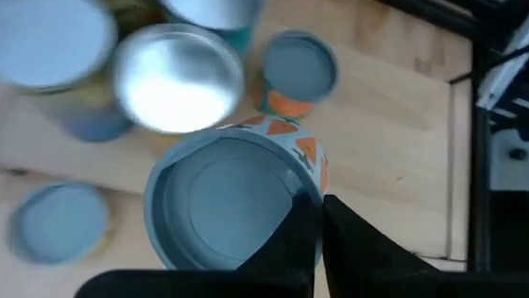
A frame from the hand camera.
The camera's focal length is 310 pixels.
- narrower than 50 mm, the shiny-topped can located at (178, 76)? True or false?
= False
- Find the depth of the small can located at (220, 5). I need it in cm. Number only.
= 19.2
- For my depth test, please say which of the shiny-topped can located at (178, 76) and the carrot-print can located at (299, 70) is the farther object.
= carrot-print can
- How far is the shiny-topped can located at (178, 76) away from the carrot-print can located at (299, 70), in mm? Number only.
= 106
